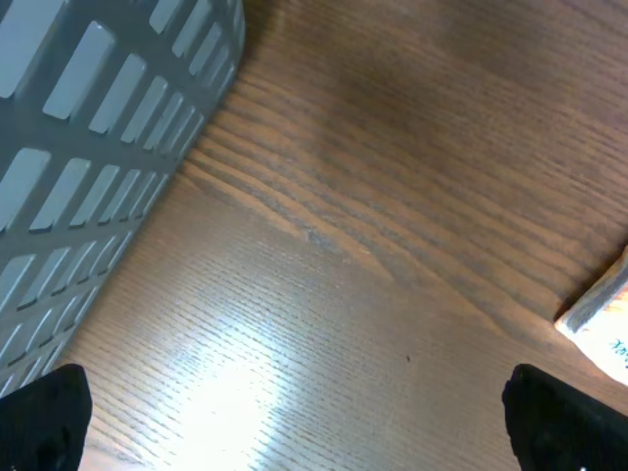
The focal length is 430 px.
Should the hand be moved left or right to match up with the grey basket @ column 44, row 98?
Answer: Left
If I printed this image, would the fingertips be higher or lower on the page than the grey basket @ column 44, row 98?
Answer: Lower
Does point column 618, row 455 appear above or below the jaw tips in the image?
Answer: Below
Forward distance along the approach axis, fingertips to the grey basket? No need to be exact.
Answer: Approximately 0.04 m
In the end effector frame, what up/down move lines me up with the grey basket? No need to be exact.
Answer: Up by 0.06 m
